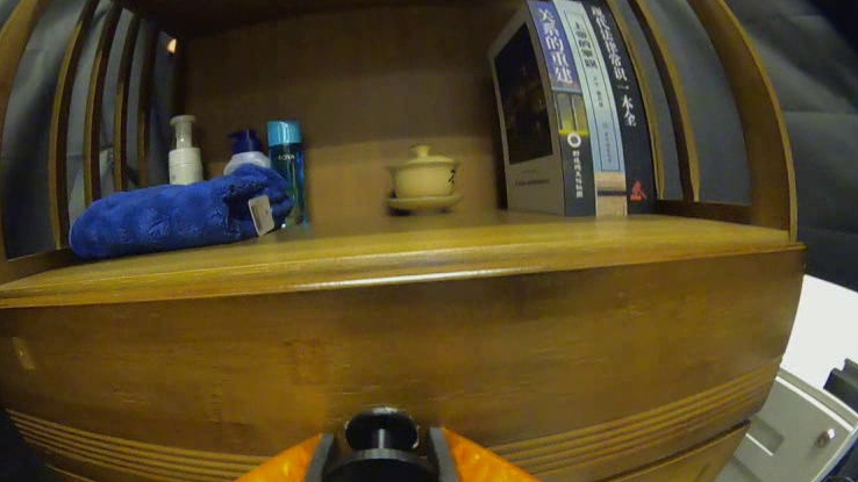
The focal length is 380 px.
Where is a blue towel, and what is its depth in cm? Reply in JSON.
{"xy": [162, 217], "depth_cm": 24.4}
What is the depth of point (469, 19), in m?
0.429
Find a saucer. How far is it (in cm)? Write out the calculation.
Position in the image: (420, 203)
Opposite edges: (391, 206), (459, 200)
Apparent span = √((459 - 391)² + (206 - 200)²) = 68 px
True span ≈ 7.7 cm
Depth = focal length × true span / apparent span = 380 × 7.7 / 68 = 43.0 cm
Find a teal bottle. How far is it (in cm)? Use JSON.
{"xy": [285, 142], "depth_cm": 41.0}
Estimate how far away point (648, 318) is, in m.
0.138
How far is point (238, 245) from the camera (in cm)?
23.3
